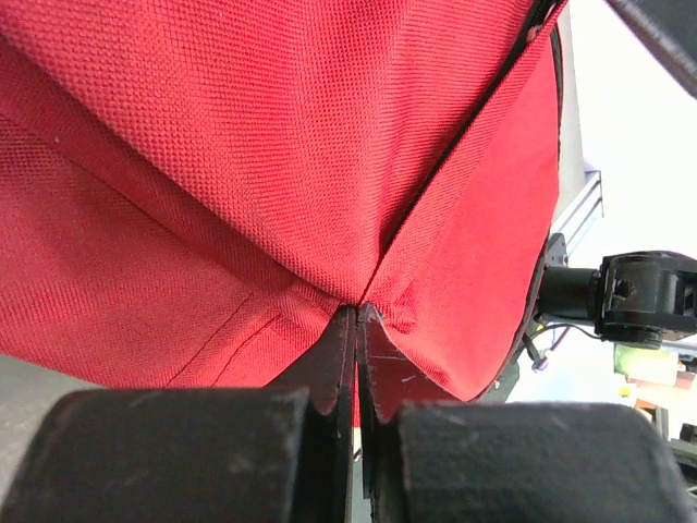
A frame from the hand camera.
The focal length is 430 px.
Of the spot at pixel (179, 123) and the spot at pixel (402, 65), the camera is closer to the spot at pixel (179, 123).
Of the spot at pixel (27, 92) and the spot at pixel (126, 350), the camera is closer to the spot at pixel (27, 92).
Of the spot at pixel (21, 80) and the spot at pixel (237, 369), the camera is closer to the spot at pixel (21, 80).
Measured from the camera, the spot at pixel (303, 220) is 0.131 meters away.
From the spot at pixel (237, 369) to the spot at pixel (303, 220) it is 0.078 meters.
Straight-line distance, the spot at pixel (21, 80) to the spot at pixel (179, 123): 0.038 meters.
